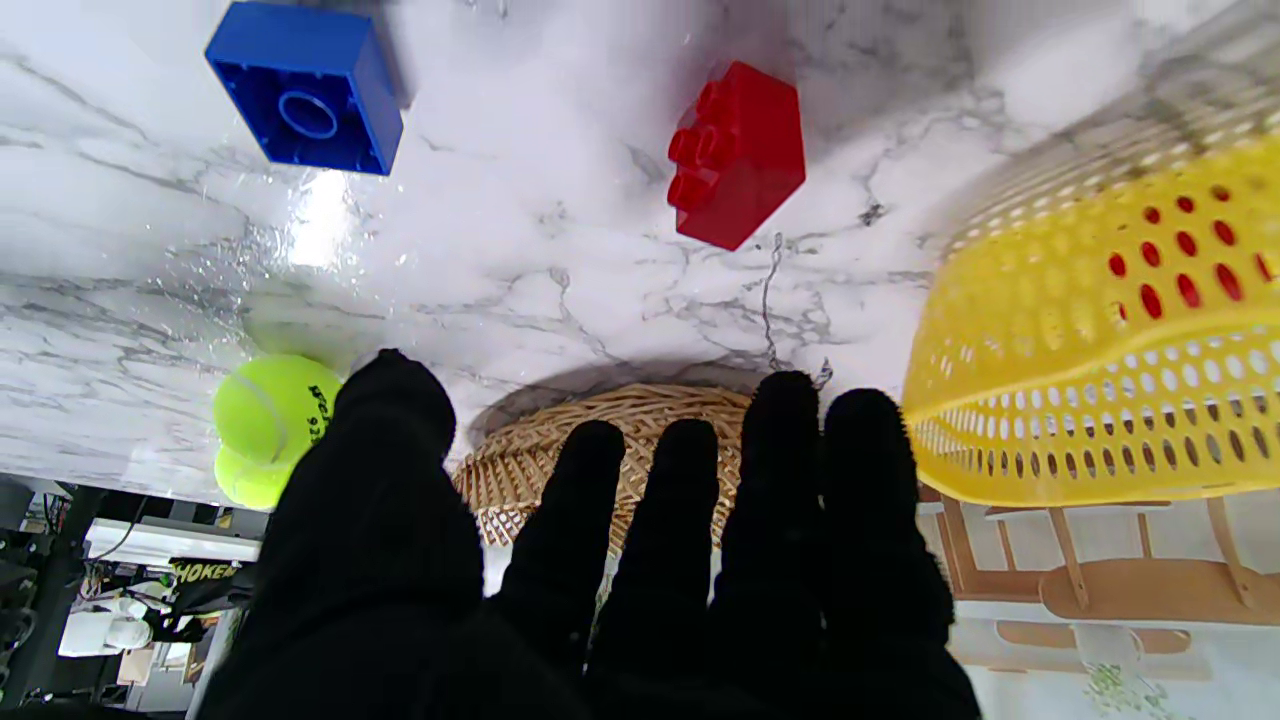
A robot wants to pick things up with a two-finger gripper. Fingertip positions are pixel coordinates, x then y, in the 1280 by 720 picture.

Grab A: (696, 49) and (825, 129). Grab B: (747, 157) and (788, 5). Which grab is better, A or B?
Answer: A

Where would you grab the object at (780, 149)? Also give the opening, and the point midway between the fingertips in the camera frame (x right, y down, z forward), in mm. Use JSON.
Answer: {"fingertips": [[647, 43], [790, 207]], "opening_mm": 70, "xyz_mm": [28, -66, 148]}

